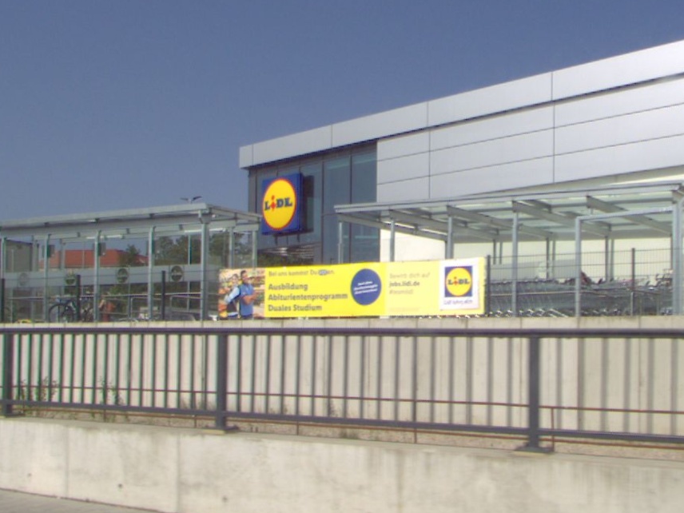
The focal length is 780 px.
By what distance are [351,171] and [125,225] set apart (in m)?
9.79

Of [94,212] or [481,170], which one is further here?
[481,170]

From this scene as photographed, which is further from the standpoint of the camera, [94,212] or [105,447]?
[94,212]

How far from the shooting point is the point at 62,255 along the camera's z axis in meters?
22.6

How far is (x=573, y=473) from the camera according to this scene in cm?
976

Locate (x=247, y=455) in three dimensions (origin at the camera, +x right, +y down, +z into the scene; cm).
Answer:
(-68, 138, 561)

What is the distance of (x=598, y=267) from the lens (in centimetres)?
2059

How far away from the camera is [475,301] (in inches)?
562

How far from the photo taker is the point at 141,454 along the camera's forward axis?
6.09 meters

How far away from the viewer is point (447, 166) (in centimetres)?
2394

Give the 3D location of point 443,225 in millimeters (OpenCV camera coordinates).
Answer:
(2634, -756, 20495)

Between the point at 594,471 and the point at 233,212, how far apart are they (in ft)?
37.1

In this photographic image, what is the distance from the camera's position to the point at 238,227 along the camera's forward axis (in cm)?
1996

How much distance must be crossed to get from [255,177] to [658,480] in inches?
901

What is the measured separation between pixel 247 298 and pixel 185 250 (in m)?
16.8

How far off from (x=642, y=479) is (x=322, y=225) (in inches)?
753

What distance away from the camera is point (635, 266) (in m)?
19.9

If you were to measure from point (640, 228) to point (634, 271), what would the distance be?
1057mm

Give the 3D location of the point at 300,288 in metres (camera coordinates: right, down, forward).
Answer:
(-0.83, 0.64, 16.15)

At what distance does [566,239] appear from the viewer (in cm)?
2132

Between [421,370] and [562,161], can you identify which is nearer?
[421,370]

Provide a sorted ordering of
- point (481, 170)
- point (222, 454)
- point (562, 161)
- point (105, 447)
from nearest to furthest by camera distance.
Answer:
point (222, 454), point (105, 447), point (562, 161), point (481, 170)

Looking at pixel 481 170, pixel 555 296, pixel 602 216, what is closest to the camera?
pixel 555 296
